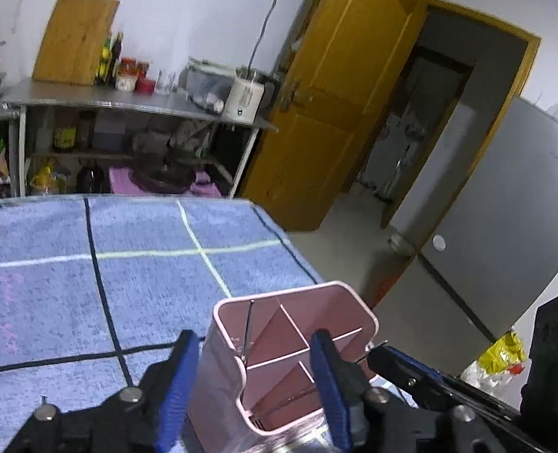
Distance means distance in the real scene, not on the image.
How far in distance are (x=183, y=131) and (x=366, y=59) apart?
43.71 inches

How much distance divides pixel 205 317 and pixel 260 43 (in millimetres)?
1639

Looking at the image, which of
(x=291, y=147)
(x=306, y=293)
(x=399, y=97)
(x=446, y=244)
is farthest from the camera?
(x=399, y=97)

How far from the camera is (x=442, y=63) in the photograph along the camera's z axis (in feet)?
8.29

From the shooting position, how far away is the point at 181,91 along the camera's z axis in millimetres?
1392

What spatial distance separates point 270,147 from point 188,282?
1.27 meters

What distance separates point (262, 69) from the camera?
5.312 ft

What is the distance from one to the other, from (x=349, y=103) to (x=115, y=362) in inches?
69.40

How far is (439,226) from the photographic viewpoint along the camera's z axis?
1.04 meters

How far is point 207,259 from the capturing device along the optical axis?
17.56 inches

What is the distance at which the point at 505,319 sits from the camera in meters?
0.81

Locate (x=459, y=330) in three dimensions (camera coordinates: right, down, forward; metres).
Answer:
(0.695, 0.365, 0.935)

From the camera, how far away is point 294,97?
4.685ft

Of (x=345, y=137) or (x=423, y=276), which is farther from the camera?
(x=345, y=137)

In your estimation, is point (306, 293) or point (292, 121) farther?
point (292, 121)

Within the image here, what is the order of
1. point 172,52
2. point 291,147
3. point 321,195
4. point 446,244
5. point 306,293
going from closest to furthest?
point 306,293
point 446,244
point 172,52
point 291,147
point 321,195

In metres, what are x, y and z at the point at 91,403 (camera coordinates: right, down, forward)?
(-0.171, 0.160, 0.200)

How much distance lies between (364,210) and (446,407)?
330.0 cm

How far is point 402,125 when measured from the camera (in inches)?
139.09

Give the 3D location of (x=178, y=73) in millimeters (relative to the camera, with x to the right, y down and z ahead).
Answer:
(-499, -817, 1359)

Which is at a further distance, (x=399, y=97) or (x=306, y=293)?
(x=399, y=97)

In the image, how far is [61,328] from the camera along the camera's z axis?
0.24m

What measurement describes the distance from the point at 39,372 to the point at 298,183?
68.99 inches
